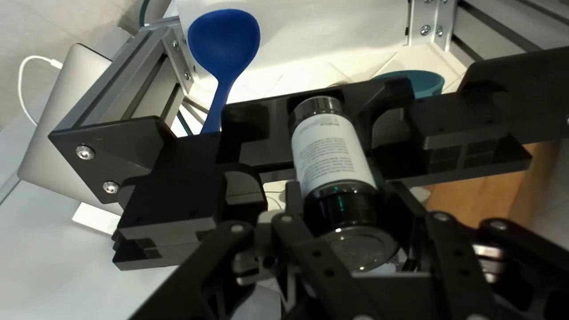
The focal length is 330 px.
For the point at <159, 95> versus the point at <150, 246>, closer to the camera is the point at <150, 246>.
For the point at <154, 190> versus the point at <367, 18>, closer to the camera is the point at <154, 190>.
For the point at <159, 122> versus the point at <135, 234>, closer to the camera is the point at <135, 234>.
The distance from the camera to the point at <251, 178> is 216 millimetres.
